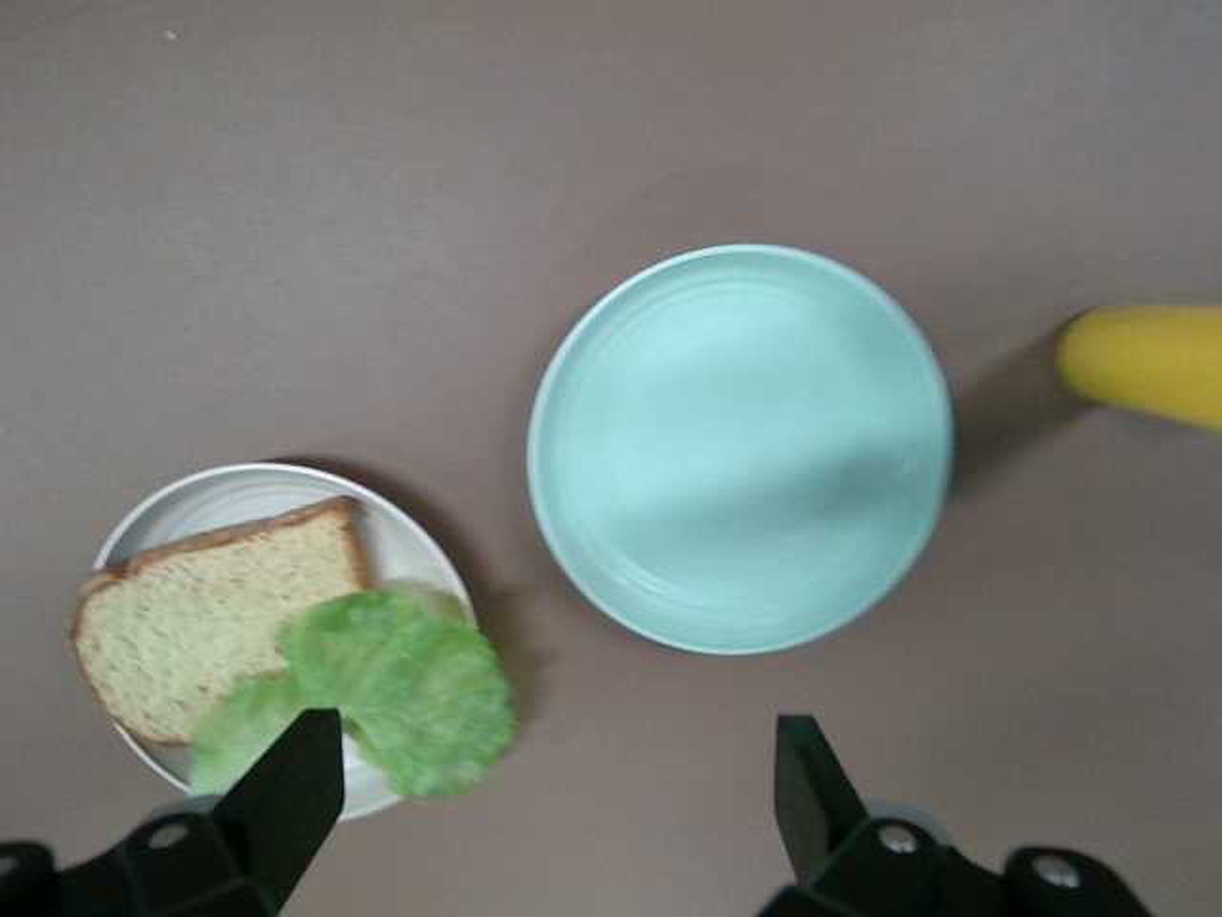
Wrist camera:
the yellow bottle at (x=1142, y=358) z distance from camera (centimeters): 30.7
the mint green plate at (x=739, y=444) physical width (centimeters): 20.0
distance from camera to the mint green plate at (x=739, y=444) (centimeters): 37.0
